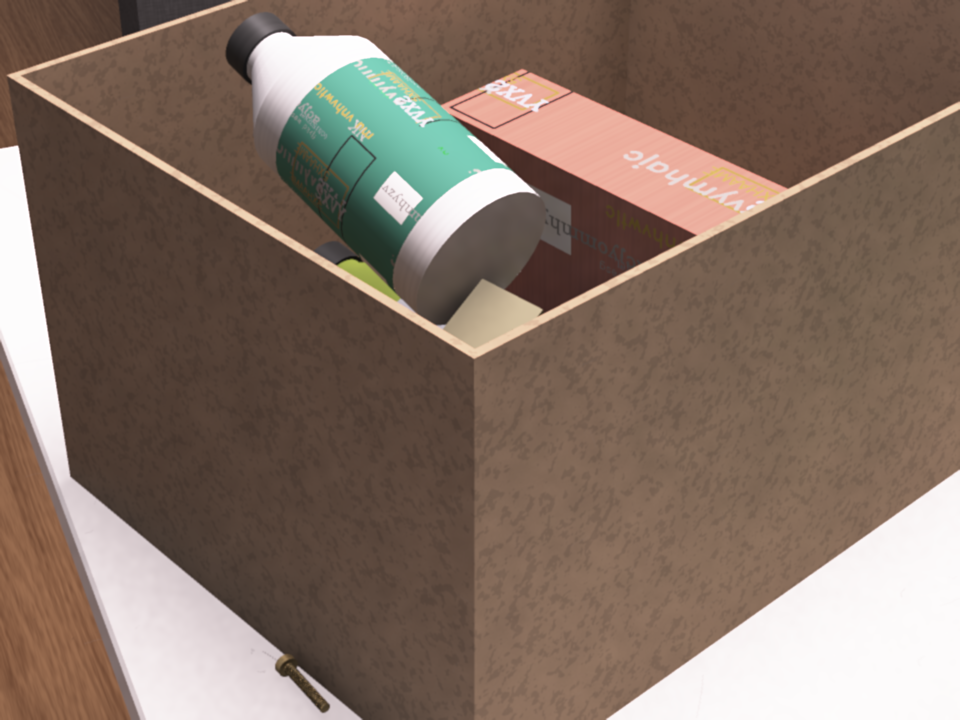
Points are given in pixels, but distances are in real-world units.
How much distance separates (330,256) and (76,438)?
0.17m

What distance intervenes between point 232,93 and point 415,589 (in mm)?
297

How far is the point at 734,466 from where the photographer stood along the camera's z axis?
0.76m

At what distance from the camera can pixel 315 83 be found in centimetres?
74.3

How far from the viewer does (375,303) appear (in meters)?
0.64

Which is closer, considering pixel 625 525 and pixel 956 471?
pixel 625 525

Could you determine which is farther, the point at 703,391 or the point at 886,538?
the point at 886,538

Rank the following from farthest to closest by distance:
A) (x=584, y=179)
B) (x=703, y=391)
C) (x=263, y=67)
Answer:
(x=584, y=179), (x=263, y=67), (x=703, y=391)

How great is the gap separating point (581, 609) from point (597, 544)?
0.03 meters

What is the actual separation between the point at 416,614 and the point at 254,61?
0.831 feet

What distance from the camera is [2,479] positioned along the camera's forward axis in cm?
235.5

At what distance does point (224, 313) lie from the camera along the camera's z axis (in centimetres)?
72.2

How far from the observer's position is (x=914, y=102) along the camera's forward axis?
3.036 feet

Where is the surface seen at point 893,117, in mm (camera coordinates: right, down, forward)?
(215, -126, 939)

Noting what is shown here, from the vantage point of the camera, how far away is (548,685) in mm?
725

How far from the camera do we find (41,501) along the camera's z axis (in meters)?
2.32

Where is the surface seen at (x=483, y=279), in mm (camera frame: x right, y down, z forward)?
(1, -33, 746)
